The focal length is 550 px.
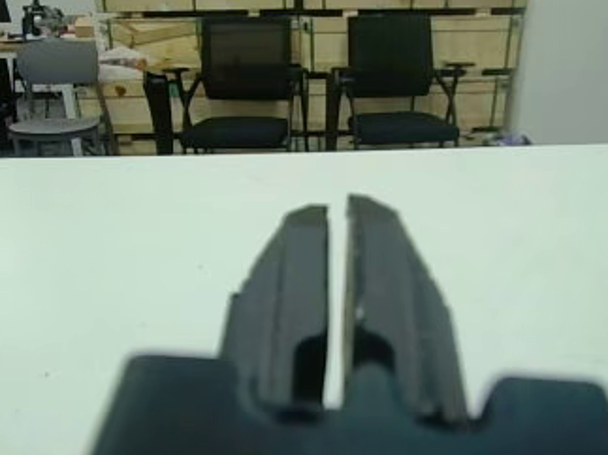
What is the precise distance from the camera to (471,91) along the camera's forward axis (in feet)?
9.94

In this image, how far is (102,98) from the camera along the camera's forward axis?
9.514 feet

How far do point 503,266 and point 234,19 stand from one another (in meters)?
2.67

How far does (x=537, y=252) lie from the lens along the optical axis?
39.6cm

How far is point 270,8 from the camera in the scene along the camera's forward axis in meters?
3.02

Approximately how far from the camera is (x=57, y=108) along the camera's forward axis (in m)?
3.12

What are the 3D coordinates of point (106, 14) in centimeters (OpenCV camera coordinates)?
(-104.7, -113.2, 309.3)

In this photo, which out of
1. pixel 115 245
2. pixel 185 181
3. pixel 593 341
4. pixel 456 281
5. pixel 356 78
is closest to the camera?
pixel 593 341

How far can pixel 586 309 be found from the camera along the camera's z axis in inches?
12.65

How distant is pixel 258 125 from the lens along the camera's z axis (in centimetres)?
268.8

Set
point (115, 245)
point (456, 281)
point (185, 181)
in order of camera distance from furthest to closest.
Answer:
point (185, 181) > point (115, 245) > point (456, 281)

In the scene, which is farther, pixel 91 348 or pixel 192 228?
pixel 192 228

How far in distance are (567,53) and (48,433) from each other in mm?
3035

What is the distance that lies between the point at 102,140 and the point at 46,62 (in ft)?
1.58

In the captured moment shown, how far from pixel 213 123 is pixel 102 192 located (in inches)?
87.86

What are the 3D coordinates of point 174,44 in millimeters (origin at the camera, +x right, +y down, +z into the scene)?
(-691, -978, 3084)

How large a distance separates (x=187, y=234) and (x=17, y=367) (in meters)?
0.18

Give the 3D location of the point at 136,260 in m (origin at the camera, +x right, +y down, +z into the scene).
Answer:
(-0.122, 0.024, 0.412)

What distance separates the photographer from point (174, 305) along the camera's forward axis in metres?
0.35

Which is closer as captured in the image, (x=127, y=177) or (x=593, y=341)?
(x=593, y=341)

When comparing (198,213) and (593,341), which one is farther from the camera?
(198,213)

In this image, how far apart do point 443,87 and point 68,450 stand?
297.1 cm

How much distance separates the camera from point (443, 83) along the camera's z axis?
2956 millimetres
